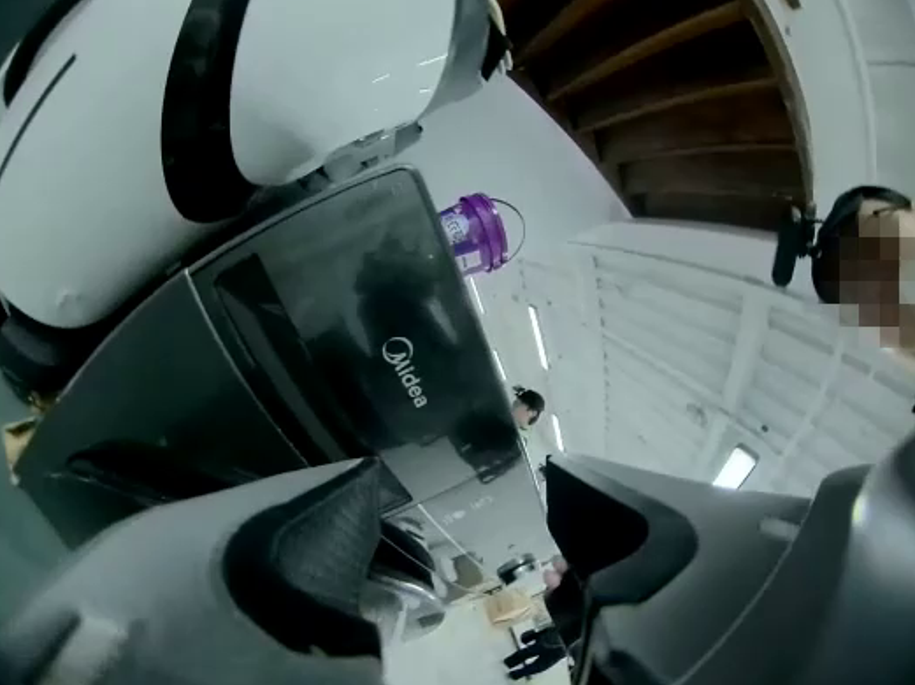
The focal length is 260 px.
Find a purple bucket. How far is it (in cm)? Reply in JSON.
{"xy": [473, 223], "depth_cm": 46.8}
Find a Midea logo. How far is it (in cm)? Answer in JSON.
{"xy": [397, 352], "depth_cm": 14.1}
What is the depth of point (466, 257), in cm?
48.4
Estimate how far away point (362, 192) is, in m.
0.116
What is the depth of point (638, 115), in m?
0.944
